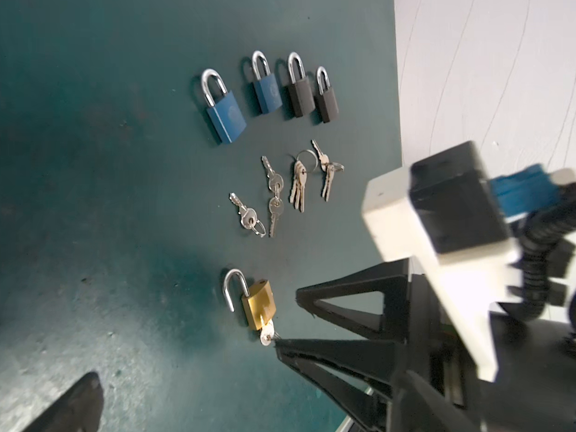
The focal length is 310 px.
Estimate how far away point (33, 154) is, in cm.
12.2
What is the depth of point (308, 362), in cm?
19.2
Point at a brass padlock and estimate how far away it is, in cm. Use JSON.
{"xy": [260, 307], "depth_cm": 22.1}
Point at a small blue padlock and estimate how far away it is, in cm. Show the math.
Location: (266, 84)
Endpoints: (256, 51), (273, 110)
Size in pixels = √((273 − 256)² + (110 − 51)²) = 61 px
Actual size ≈ 4.5 cm
Depth = focal length × actual size / size in pixels = 310 × 4.5 / 61 = 22.9 cm
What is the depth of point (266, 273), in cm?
24.4
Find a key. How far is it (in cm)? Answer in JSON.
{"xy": [275, 205], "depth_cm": 25.7}
